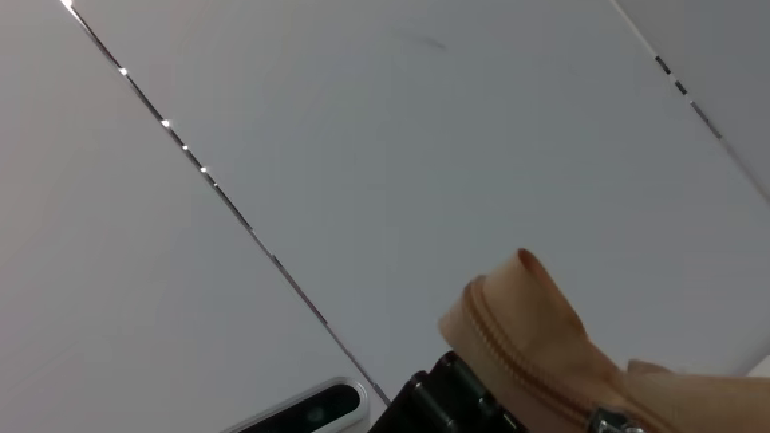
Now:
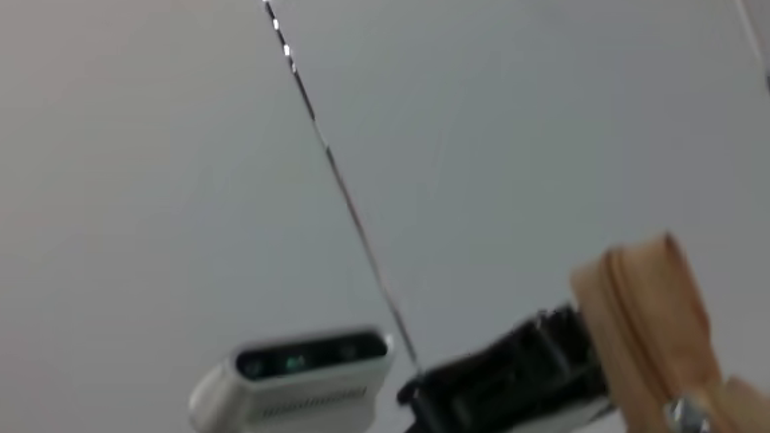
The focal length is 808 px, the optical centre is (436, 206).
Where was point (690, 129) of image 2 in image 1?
[598, 128]
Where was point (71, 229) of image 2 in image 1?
[31, 400]
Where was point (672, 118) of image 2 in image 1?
[579, 123]
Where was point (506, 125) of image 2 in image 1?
[427, 174]
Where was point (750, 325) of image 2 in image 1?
[713, 294]
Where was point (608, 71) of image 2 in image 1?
[506, 97]
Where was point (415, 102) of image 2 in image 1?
[334, 177]
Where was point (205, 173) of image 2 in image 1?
[149, 305]
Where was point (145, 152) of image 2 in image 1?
[83, 302]
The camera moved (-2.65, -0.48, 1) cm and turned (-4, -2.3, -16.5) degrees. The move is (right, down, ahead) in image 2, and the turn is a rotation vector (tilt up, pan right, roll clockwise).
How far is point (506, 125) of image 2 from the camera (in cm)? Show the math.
In image 1: (427, 174)
Lens distortion: small
Corrected for the turn = (427, 174) rotated by (4, 2.3, 16.5) degrees = (477, 121)
Shift in x = 477 - 506 = -29 px
Pixels from centre = 477 - 436 = 41 px
Depth = (focal length * move right - pixels from centre * move ahead) / shift = (808 * (-2.65) - 41 * 1) / (-29) = (-2141.2 - 41) / (-29) = -2182.2 / (-29) = 75.2 cm
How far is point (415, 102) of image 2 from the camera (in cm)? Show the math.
In image 1: (334, 177)
Lens distortion: small
Corrected for the turn = (334, 177) rotated by (4, 2.3, 16.5) degrees = (386, 98)
Shift in x = 386 - 415 = -29 px
Pixels from centre = 386 - 436 = -50 px
Depth = (focal length * move right - pixels from centre * move ahead) / shift = (808 * (-2.65) - (-50) * 1) / (-29) = (-2141.2 - (-50)) / (-29) = -2091.2 / (-29) = 72.1 cm
